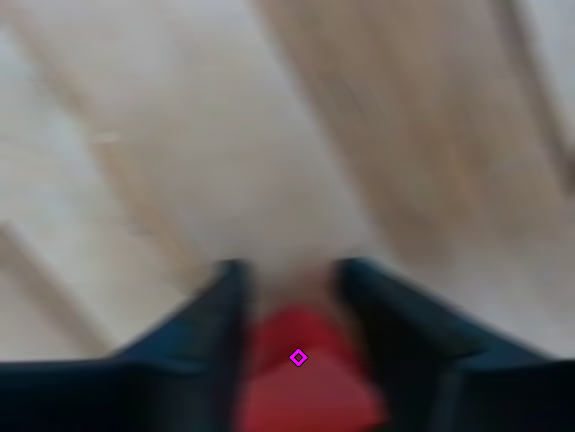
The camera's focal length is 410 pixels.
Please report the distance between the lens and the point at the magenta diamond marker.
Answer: about 90 mm
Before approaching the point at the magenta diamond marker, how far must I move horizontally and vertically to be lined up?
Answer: left 4 mm, down 7 mm
